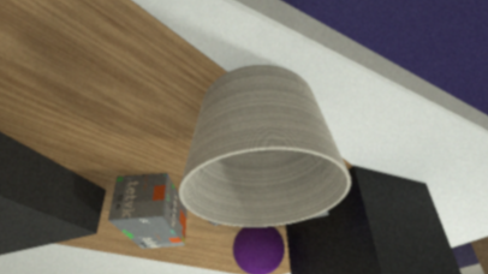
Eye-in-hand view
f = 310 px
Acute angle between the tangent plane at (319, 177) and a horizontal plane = 81°
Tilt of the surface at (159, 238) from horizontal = 0°
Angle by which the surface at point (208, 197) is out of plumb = 9°
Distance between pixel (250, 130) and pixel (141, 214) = 16cm
